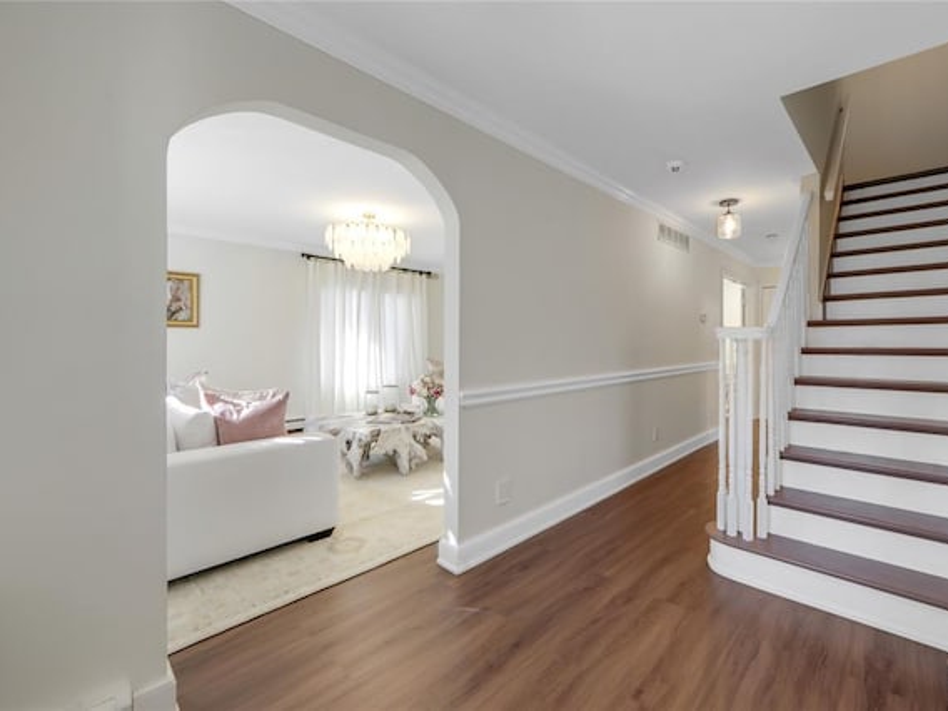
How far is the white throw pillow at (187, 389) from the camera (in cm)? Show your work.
Edge pixels: (168, 381), (204, 381)
Real size ~ 29.6 cm
Size in pixels = 204 - 168 = 36 px
Focal length ~ 470 px
Distance = focal length * real size / size in pixels = 470 * 29.6 / 36 = 386.4 cm
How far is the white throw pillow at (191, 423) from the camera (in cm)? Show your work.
Edge pixels: (174, 396), (174, 451)
Real size ~ 29.4 cm
Size in pixels = 451 - 396 = 55 px
Distance = focal length * real size / size in pixels = 470 * 29.4 / 55 = 251.2 cm
